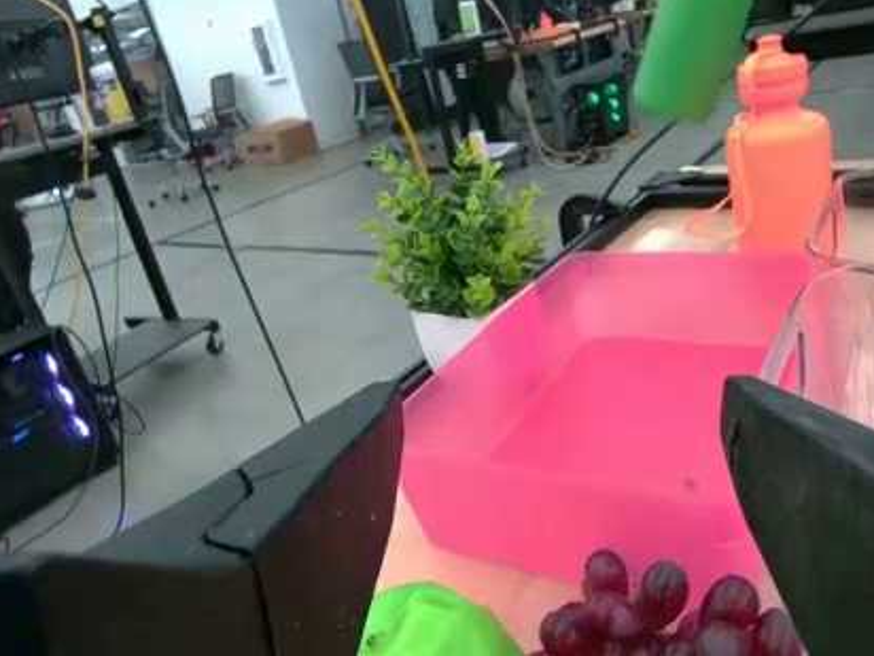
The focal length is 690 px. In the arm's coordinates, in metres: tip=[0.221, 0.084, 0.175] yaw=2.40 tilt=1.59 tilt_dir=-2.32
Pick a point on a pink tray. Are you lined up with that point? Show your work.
Pink tray: pixel (597, 421)
Where the gripper would land if it went straight down: below the picture
Error right in the picture ≈ 0.023 m
Error up in the picture ≈ 0.283 m
Picture right, in the arm's axes = (cos(yaw), sin(yaw)) = (cos(2.40), sin(2.40)) = (-0.737, 0.675)
Picture up, in the arm's axes = (-sin(yaw), cos(yaw)) = (-0.675, -0.737)
Move = error right × picture right + error up × picture up = 0.023 × (-0.737, 0.675) + 0.283 × (-0.675, -0.737) = (-0.208, -0.193) m
Target = tip + move = (0.221, 0.084) + (-0.208, -0.193) = (0.013, -0.109) m
Length of the move = √((-0.208)² + (-0.193)²) = 0.284 m
Lined up (within 0.02 m)? 0.284 ≥ 0.02, so no
